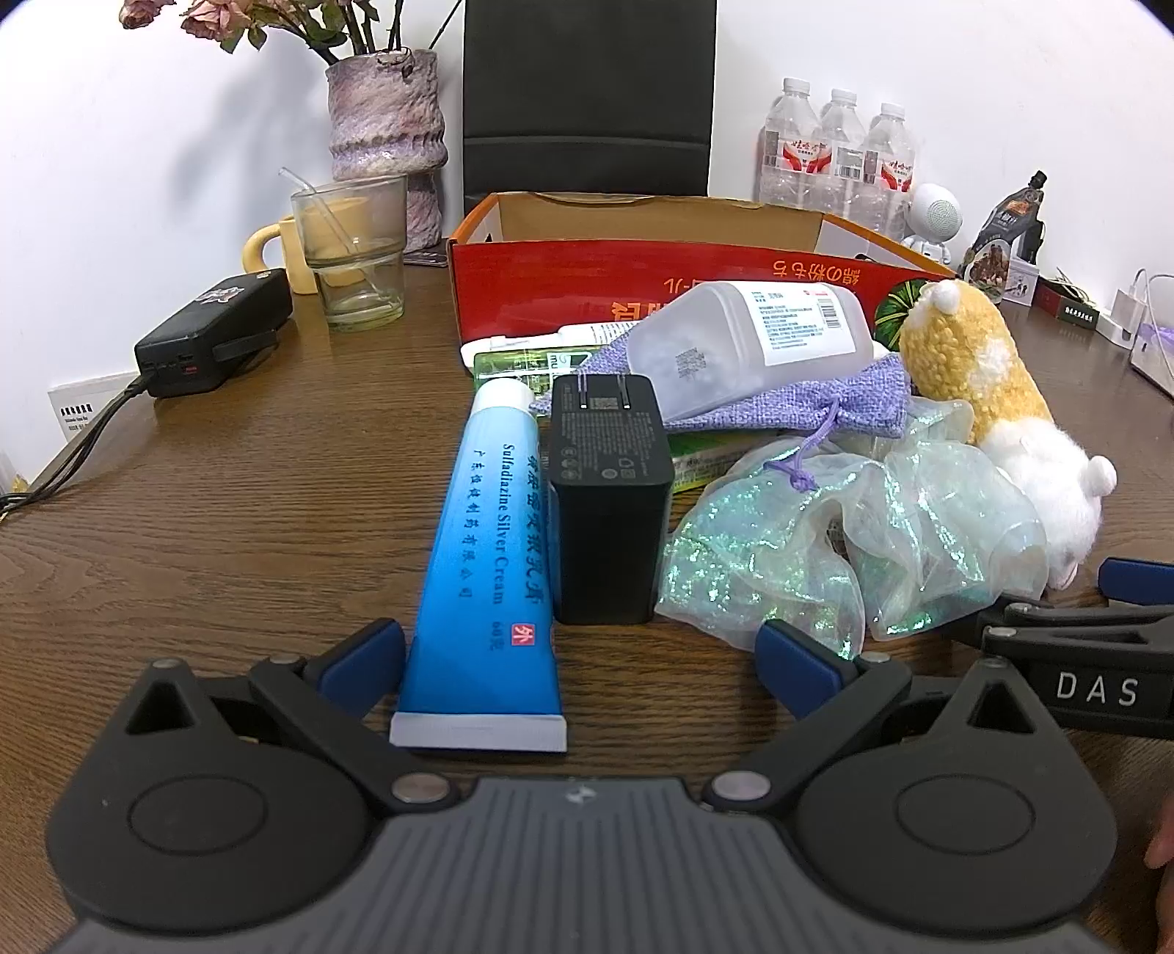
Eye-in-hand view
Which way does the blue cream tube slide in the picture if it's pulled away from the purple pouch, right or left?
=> left
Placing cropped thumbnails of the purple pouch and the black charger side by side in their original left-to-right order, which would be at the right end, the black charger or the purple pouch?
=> the purple pouch
